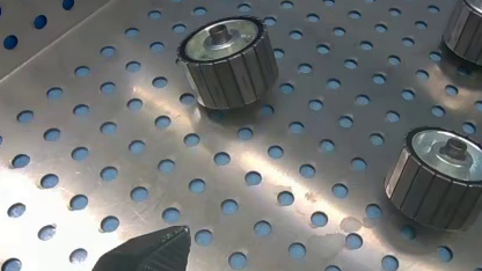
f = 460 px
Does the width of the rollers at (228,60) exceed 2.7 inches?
no
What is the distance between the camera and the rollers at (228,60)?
17.7 centimeters
